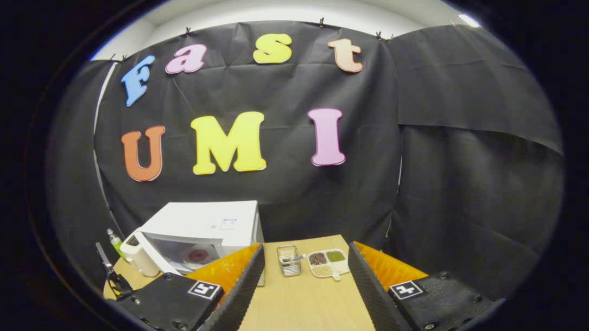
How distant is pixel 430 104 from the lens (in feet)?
1.92

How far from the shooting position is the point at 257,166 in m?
0.79

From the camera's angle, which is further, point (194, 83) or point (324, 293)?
point (194, 83)

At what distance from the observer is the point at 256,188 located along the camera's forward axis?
79.7cm

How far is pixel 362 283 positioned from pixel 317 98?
83.4 cm

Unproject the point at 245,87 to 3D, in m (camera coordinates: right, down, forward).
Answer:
(-0.229, -0.417, 0.719)

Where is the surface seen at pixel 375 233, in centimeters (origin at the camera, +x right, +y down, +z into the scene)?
(52.2, 48.9, 95.3)

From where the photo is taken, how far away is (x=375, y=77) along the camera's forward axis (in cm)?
77.7

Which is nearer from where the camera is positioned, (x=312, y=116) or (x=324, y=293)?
(x=324, y=293)

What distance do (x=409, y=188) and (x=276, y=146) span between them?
744mm

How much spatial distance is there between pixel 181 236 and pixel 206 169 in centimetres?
43.9

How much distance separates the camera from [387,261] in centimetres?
9.0

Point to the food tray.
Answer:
[327, 262]

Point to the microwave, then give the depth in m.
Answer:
[207,234], 0.401 m

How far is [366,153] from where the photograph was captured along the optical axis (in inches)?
33.29

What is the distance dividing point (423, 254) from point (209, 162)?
4.010 ft

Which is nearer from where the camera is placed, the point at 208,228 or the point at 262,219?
the point at 208,228

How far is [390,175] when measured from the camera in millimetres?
882

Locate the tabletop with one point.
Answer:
[299, 316]

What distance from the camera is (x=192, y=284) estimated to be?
0.06 metres
